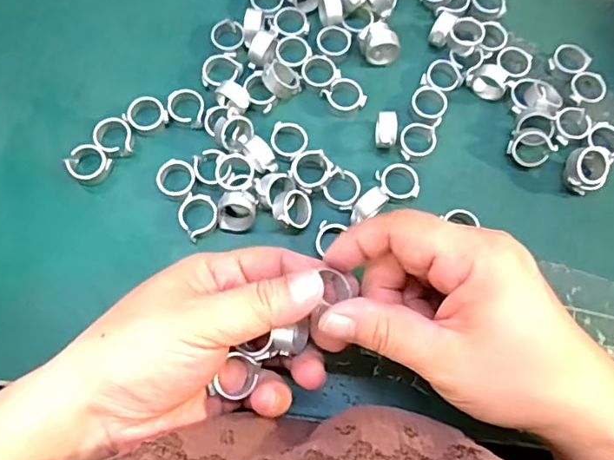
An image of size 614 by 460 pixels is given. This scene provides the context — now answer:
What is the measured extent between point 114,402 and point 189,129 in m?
0.164

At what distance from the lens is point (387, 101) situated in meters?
0.326

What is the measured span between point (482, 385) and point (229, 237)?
0.509ft

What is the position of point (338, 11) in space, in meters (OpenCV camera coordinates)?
(0.019, -0.130, 0.327)

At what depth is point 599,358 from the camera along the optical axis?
210 millimetres

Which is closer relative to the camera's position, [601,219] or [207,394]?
[207,394]

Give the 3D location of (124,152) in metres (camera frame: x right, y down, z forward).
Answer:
(-0.102, -0.044, 0.308)

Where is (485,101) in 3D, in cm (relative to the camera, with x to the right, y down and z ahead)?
(10.7, -7.7, 32.8)

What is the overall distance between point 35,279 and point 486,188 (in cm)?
25.3

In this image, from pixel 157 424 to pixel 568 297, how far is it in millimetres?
221

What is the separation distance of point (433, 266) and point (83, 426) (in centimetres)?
14.7

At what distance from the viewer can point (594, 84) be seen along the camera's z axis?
0.332 meters

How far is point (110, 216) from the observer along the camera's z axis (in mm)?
301

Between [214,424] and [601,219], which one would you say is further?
[601,219]

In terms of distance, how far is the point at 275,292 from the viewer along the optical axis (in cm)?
21.9

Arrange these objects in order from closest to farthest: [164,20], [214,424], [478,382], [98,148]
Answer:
1. [478,382]
2. [214,424]
3. [98,148]
4. [164,20]

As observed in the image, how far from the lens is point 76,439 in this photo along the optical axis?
209 millimetres

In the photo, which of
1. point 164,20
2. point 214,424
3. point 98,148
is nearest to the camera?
point 214,424

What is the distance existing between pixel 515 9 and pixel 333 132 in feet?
0.479

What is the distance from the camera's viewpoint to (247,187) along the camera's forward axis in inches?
11.43

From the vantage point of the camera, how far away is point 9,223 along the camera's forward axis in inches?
11.79

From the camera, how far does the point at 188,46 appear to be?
1.091ft

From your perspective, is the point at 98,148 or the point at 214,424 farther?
the point at 98,148
